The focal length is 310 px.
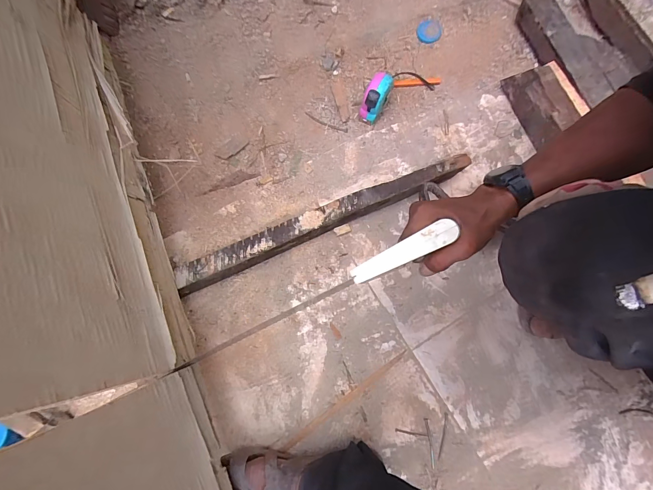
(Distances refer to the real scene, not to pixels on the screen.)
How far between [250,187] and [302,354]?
0.321 m

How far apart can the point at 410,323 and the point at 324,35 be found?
0.630 meters

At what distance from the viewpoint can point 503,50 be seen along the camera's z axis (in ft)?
2.245

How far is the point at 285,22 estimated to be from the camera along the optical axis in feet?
2.251

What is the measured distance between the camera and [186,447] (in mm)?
349

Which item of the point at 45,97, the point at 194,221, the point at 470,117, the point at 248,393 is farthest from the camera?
the point at 470,117

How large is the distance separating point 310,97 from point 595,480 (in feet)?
2.749

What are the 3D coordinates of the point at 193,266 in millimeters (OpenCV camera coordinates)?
(-214, 35, 499)

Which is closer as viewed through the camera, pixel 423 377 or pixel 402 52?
pixel 423 377

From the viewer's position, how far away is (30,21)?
395mm

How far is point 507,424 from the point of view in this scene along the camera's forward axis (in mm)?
506

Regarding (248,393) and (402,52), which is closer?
(248,393)

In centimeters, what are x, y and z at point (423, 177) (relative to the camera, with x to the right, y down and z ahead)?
(16.7, -11.6, 53.9)

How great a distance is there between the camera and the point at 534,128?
606 mm

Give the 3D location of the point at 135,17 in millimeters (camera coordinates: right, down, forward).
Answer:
(-419, -497, 680)

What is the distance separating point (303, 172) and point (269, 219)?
0.115m

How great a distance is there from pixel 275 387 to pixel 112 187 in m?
0.387

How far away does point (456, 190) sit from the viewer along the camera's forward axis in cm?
60.3

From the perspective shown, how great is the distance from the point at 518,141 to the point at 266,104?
52.4 cm

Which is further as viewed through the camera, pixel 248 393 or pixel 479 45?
pixel 479 45

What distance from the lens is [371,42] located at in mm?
682

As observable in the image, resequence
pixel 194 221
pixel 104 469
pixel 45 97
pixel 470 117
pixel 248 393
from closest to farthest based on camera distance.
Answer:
pixel 104 469
pixel 45 97
pixel 248 393
pixel 194 221
pixel 470 117

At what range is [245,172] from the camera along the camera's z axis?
0.604 metres
